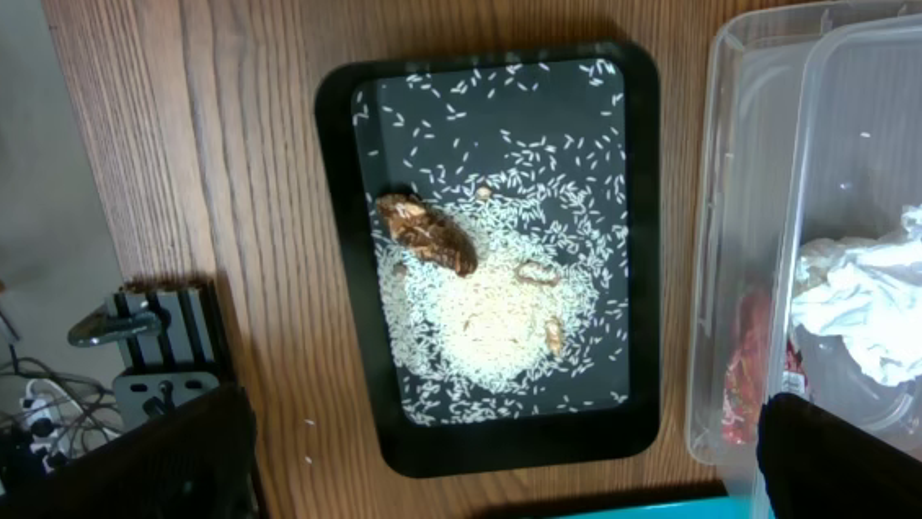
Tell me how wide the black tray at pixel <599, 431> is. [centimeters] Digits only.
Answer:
21
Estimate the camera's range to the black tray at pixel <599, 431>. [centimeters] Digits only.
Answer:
39
